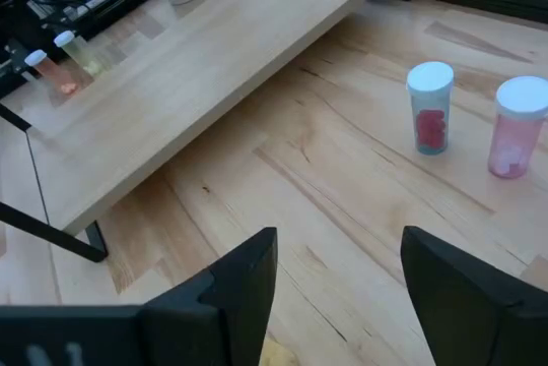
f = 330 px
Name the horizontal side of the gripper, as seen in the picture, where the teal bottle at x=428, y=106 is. right
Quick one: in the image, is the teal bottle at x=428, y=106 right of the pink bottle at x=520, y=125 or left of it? left
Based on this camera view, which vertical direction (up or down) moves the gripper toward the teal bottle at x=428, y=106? up
